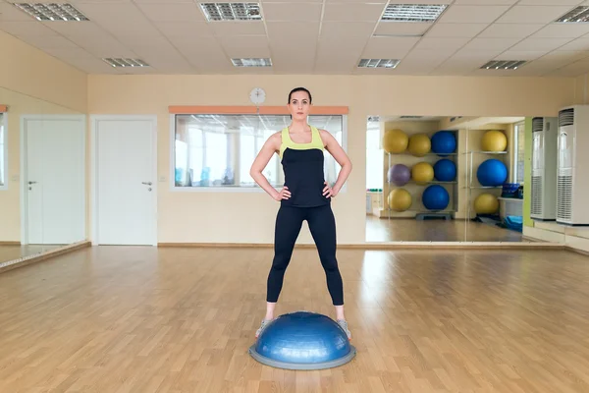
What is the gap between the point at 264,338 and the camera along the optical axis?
9.10 ft

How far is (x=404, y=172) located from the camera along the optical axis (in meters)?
9.23

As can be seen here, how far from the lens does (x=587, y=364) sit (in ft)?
9.02

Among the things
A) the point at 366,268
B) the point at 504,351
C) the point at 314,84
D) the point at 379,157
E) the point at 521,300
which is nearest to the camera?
the point at 504,351

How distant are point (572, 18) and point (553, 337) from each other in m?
3.41

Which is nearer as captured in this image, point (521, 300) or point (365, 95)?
point (521, 300)

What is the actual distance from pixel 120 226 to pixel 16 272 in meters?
2.31

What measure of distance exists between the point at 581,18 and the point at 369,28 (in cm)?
206

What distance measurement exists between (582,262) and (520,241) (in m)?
1.59

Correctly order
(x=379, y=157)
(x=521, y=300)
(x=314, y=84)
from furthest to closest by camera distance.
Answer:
(x=379, y=157)
(x=314, y=84)
(x=521, y=300)

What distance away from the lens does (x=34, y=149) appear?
621 centimetres

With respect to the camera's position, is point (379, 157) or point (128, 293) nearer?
point (128, 293)

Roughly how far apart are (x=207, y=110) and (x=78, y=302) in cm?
410

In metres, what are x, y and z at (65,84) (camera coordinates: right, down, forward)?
(-3.09, -1.50, 6.96)

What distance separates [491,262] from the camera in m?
6.31

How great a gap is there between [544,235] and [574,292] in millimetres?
3627

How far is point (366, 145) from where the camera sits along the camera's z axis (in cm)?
759

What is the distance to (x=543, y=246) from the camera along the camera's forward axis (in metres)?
7.70

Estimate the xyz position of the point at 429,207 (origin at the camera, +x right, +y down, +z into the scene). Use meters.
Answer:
(2.40, 0.20, 9.16)

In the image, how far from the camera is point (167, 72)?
24.5 feet

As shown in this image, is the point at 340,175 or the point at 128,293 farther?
the point at 128,293

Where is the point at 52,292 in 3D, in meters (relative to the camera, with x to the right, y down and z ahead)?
(-2.10, 0.83, 4.49)

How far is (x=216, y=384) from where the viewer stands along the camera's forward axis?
8.02 feet
